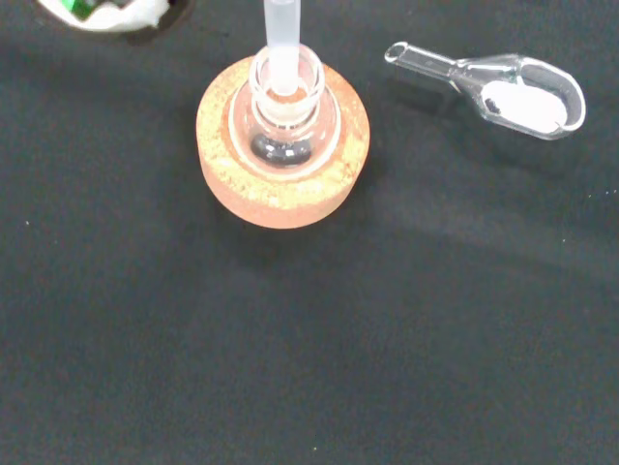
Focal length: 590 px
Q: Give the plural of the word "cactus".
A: Cacti or cactuses
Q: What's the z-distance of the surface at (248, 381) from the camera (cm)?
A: 25.9 centimeters.
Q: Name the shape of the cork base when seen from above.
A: Round, like a ring
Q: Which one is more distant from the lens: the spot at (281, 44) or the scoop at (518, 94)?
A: The scoop.
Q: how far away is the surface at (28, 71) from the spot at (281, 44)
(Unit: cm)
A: 14.9 centimeters.
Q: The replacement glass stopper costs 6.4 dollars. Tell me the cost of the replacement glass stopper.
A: The replacement glass stopper costs 6.4 dollars.
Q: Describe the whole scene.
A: A clear glass flask sits in a cork ring on a black surface, with a translucent tube-like piece at its neck. To the right lies a clear glass scoop holding something white. Part of a round container with white and green contents shows at the top left.
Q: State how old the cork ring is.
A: I can't tell the cork ring's age from a photo.
